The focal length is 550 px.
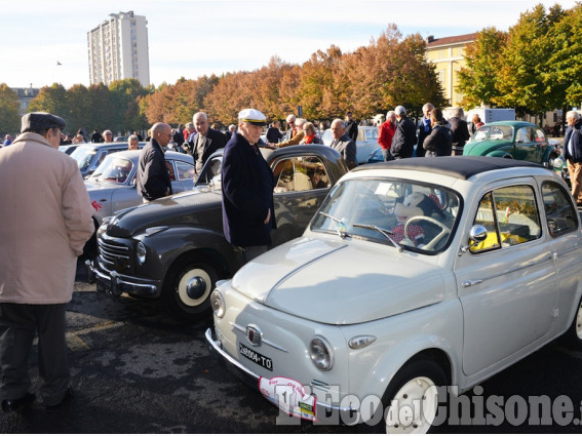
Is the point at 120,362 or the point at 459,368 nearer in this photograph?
the point at 459,368

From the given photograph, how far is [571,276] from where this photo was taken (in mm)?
4441

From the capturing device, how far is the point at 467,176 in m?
3.95

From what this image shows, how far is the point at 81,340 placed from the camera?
541 centimetres

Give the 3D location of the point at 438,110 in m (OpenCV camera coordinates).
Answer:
(2.72, -1.98, 10.09)

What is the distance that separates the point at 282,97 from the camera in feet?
245

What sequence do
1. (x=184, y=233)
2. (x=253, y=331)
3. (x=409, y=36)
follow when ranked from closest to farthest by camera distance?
1. (x=253, y=331)
2. (x=184, y=233)
3. (x=409, y=36)

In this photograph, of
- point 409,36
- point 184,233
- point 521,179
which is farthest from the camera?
point 409,36

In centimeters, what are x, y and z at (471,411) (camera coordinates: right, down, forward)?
(128, 137, 388)

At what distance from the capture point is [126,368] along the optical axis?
15.5ft

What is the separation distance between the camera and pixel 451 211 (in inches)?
151

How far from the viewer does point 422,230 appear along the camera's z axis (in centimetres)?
389

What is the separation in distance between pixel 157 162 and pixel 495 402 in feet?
16.2

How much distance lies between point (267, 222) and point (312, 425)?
6.39 ft

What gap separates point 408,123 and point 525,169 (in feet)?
21.0

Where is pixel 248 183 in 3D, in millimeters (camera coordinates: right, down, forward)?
(-388, -322, 5051)

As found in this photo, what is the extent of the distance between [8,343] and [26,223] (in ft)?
2.92

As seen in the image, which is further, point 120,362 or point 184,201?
point 184,201

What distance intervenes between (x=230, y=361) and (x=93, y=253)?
5.78m

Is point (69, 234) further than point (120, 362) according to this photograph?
No

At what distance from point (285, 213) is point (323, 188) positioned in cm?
62

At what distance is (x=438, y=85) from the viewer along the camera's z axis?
2196 inches

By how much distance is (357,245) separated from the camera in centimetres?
408
